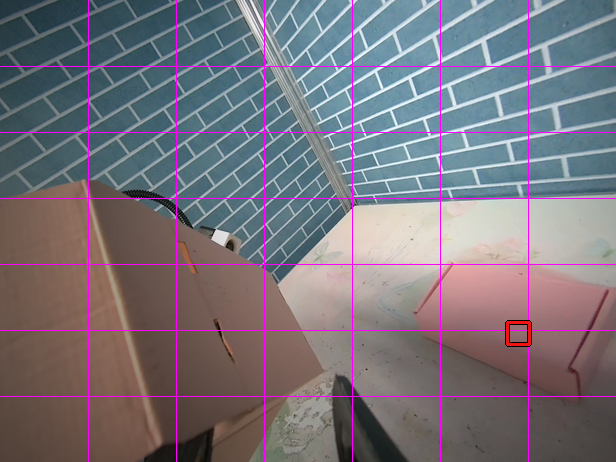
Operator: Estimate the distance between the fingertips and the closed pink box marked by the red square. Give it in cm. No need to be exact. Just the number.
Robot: 32
